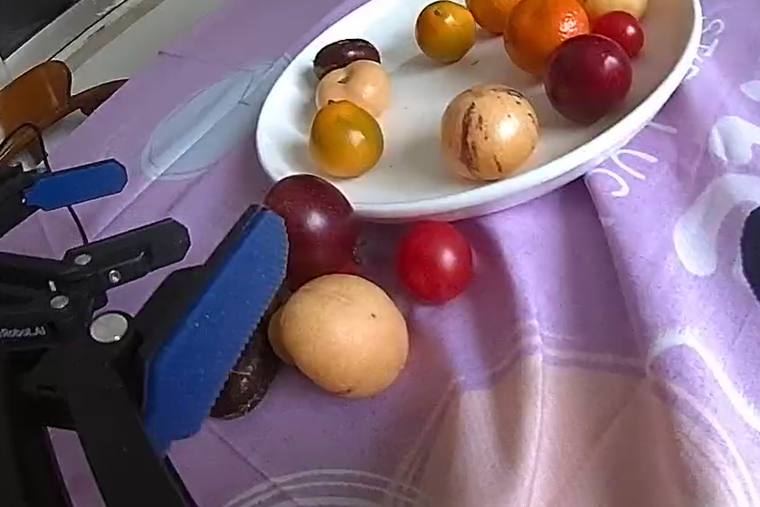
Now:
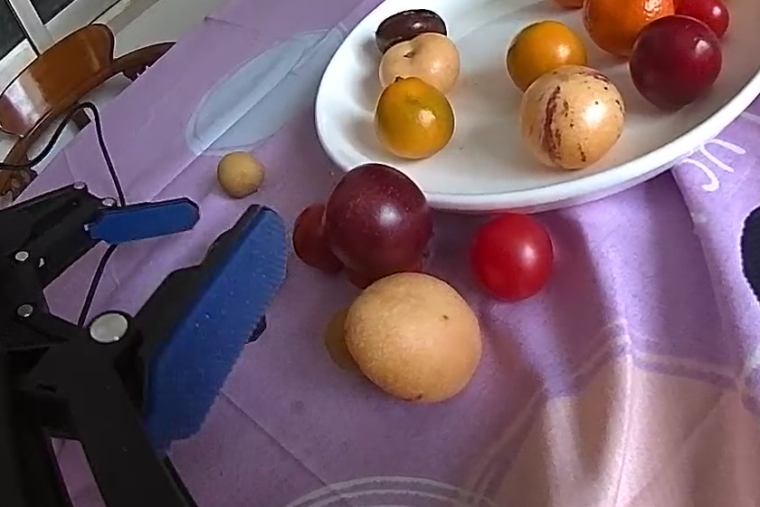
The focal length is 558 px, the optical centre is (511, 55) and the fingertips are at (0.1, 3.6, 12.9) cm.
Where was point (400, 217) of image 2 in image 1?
[328, 222]
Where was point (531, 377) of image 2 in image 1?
[449, 370]
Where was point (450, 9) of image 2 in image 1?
[382, 37]
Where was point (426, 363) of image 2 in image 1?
[355, 357]
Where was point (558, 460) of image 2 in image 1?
[476, 449]
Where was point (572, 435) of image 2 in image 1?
[488, 426]
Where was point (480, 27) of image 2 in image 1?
[411, 53]
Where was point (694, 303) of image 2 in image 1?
[605, 300]
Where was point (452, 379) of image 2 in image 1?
[381, 374]
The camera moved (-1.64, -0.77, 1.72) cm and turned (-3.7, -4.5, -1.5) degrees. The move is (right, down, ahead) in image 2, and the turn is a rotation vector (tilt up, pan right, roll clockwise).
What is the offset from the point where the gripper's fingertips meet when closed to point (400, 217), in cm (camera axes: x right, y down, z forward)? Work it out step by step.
Same point in image 1: (328, 222)
Lens distortion: too large to triangulate
Depth ≈ 17.2 cm
Right of the camera ≈ -3.6 cm
Down from the camera ≈ 5.2 cm
From the fingertips = (right, down, depth) - fingertips = (-3.6, 5.2, 17.2) - (0.1, 3.6, 12.9) = (-3.7, 1.6, 4.3) cm
Between the fingers? no
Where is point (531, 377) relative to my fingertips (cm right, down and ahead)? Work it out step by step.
Same point in image 1: (449, 370)
Lens distortion: noticeable, but triangulation still works here
Corrected for the turn = (449, 370) rotated by (3.7, 4.5, 1.5) degrees = (487, 321)
Parallax in y = 321 - 377 = -56 px
Pixels from centre = 321 - 55 = 266 px
Depth = (focal length * move down - pixels from centre * move ahead) / parallax = (558 * (-0.77) - 266 * 1.72) / (-56) = (-429.66 - 457.52) / (-56) = -887.18 / (-56) = 15.8 cm
Right of the camera ≈ 0.6 cm
Down from the camera ≈ 10.3 cm
From the fingertips = (right, down, depth) - fingertips = (0.6, 10.3, 15.8) - (0.1, 3.6, 12.9) = (0.5, 6.7, 2.9) cm
Between the fingers? no
